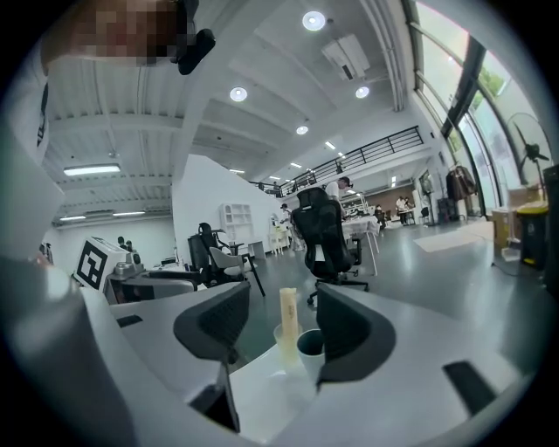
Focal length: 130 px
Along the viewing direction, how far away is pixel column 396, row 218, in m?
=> Its depth is about 5.08m.
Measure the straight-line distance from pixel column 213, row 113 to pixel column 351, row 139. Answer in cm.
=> Best guess: 600cm.
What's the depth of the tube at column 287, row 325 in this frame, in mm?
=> 309mm, roughly.
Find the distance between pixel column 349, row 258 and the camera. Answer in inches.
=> The depth is 41in.
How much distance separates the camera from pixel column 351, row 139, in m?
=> About 4.73m from the camera.
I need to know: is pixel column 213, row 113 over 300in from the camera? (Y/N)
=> N.
